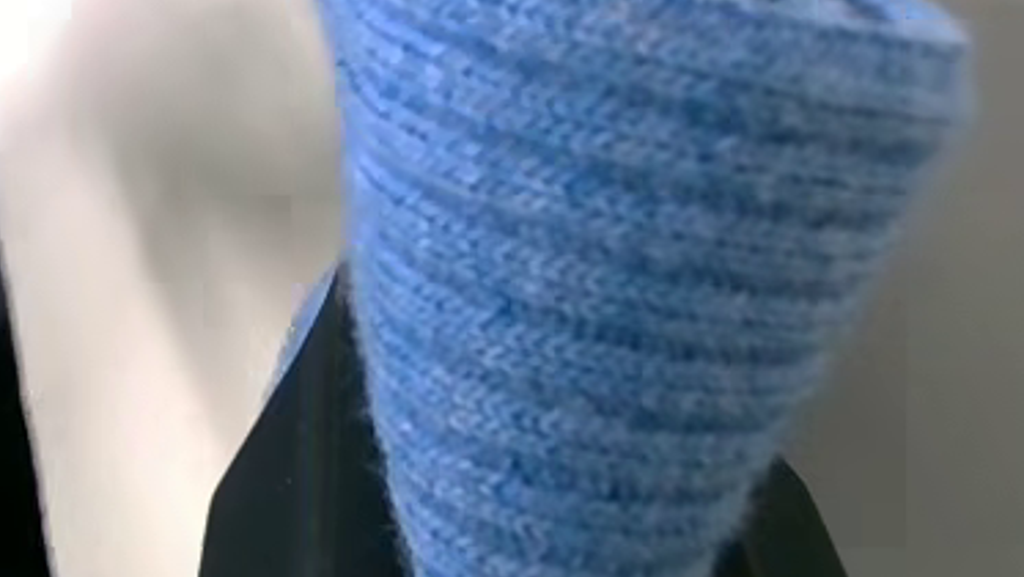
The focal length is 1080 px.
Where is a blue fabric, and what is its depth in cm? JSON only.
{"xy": [597, 292], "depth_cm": 5.0}
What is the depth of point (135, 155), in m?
0.264
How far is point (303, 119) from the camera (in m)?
0.213
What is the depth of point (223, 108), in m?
0.238
